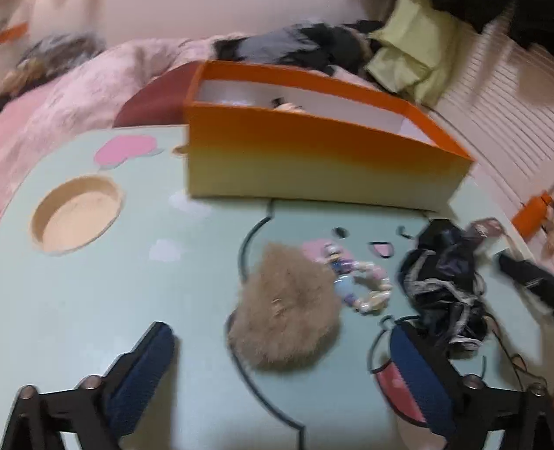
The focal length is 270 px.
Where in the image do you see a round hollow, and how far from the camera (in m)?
(77,214), 0.156 m

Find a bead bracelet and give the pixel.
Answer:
(363,282)

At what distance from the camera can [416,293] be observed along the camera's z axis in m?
0.139

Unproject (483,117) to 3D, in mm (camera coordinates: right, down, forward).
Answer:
(671, -374, 641)

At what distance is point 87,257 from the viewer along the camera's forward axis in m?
0.130

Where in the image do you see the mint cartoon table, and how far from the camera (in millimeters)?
(64, 301), 107 millimeters

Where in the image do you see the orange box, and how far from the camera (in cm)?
(317,166), 16.9 cm

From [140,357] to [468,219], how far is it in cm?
31.9

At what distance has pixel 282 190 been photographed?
0.181 metres

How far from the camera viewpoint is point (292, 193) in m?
0.184

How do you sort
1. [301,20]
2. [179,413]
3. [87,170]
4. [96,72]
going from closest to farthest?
[179,413] < [87,170] < [96,72] < [301,20]

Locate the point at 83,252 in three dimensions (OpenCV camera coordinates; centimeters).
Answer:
(-11.7, 1.4, 13.1)

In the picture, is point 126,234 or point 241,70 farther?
point 241,70

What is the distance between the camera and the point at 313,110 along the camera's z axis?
0.259m

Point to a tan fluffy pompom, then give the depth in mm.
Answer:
(284, 312), 103 mm

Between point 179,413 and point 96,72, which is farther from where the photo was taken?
point 96,72

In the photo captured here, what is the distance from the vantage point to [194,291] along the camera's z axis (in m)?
0.131

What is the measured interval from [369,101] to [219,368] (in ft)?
0.899

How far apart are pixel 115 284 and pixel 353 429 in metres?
0.141

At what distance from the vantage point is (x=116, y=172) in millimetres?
185

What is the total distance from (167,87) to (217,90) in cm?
7.7

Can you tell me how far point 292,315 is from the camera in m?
0.102

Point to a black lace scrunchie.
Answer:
(444,284)
